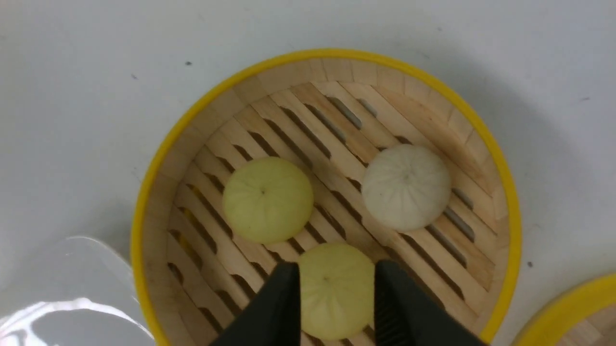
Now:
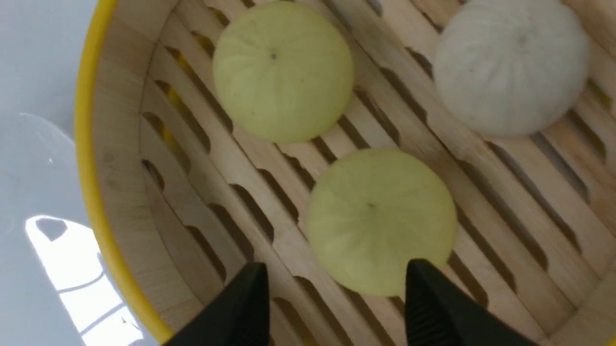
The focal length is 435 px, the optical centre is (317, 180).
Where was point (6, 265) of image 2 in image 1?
out of view
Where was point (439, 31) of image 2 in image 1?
[365, 167]
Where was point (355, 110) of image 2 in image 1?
[315, 218]
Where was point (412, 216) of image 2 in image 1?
[354, 285]
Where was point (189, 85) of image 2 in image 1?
[202, 208]
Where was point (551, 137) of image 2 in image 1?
[439, 228]
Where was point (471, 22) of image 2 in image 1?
[377, 165]
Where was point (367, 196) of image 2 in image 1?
[325, 274]
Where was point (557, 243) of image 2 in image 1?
[450, 297]
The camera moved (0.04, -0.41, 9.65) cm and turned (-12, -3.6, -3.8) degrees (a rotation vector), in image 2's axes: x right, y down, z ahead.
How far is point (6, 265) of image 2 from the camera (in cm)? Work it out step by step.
In image 1: out of view, so can't triangulate
Depth by eye ~ 24.2 cm
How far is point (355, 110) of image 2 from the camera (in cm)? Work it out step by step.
In image 1: (315, 218)
Lens distortion: small
Without the rotation = (315, 218) rotated by (12, 3.6, 3.8) degrees = (343, 127)
Shift in y = 127 - 110 = 17 px
Pixels from centre = 127 - 180 = -53 px
Depth = (focal length * move down - pixels from centre * move ahead) / shift = (435 * (-0.41) - (-53) * 9.65) / 17 = (-178.35 - (-511.45)) / 17 = 333.1 / 17 = 19.6 cm
